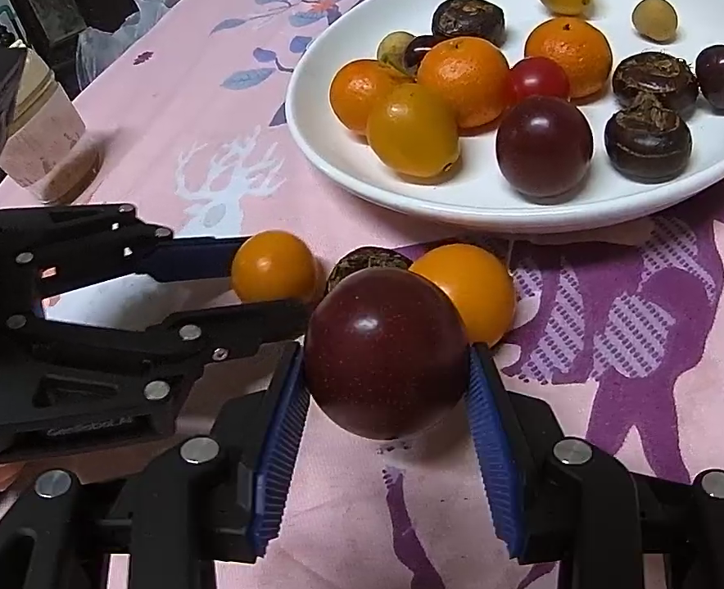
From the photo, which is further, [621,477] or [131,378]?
[131,378]

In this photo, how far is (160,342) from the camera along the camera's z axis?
15.1 cm

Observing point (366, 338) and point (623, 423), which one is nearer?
point (366, 338)

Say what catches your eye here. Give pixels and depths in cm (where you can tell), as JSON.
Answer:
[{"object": "lidded jar", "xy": [46, 138], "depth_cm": 30.6}, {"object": "dark red plum", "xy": [386, 351], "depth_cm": 10.6}, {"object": "water chestnut", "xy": [365, 263]}, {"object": "orange fruit", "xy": [273, 267], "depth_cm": 19.0}]

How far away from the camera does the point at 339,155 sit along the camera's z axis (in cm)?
22.4

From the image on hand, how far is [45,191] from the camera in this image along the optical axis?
335 millimetres

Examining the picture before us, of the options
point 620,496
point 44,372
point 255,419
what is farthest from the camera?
point 44,372

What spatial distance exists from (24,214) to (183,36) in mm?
370

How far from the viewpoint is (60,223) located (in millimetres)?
188

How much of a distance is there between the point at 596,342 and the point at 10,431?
0.588ft

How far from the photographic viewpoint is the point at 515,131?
0.17 metres

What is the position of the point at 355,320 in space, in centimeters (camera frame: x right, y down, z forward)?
(-0.1, 0.6, 10.9)

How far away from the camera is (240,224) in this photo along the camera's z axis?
25.1 centimetres

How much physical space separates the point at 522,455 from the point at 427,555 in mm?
77

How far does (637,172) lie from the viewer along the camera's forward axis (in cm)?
16.7

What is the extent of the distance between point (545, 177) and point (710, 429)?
0.11m

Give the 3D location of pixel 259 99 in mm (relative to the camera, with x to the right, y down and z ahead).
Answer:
(-73, -133, 326)

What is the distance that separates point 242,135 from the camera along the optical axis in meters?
0.30
